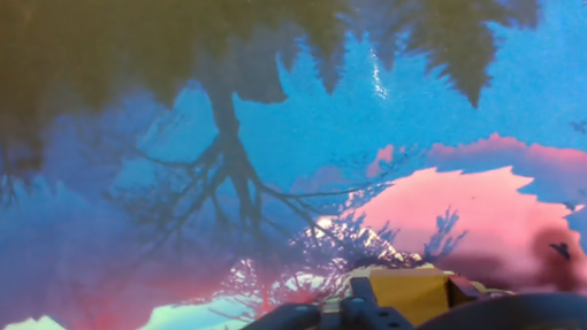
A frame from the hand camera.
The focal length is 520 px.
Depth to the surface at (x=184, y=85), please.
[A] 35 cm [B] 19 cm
A
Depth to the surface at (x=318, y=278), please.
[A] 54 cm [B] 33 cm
B
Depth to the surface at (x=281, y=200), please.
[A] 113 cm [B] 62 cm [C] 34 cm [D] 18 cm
C
